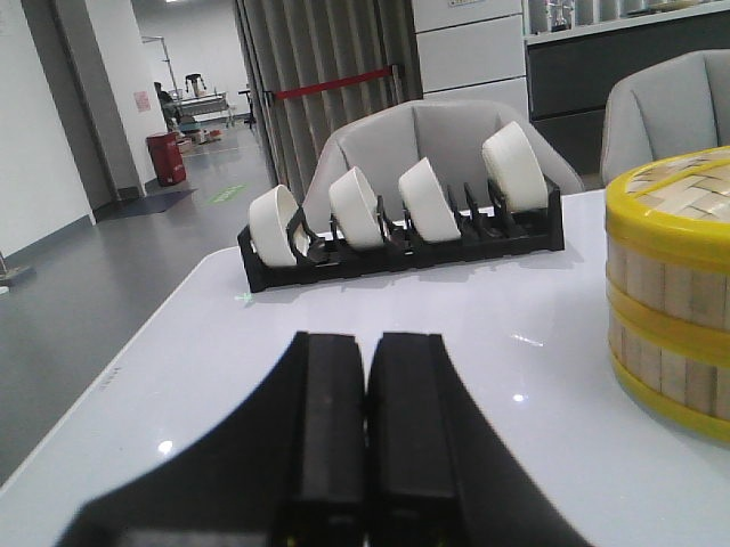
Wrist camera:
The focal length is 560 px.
### What distance is there between the surface at column 524, row 272 and the surface at column 632, row 174?
roughly 22 centimeters

### Which lies at the greater depth: the surface at column 632, row 174 or the surface at column 457, row 182?
Probably the surface at column 457, row 182.

### What depth does the camera see the surface at column 524, row 272 at?
I'd say 65 centimeters.

### How far is the surface at column 324, row 324 from the surface at column 457, row 115?
Looks like 66 centimeters.

### How far does the surface at column 389, row 432 lie from the point of view of this shot?
Approximately 8 centimeters.

### Determine whether the surface at column 457, row 115 is located at a distance greater than 230 centimeters from the camera. Return a boolean.
False

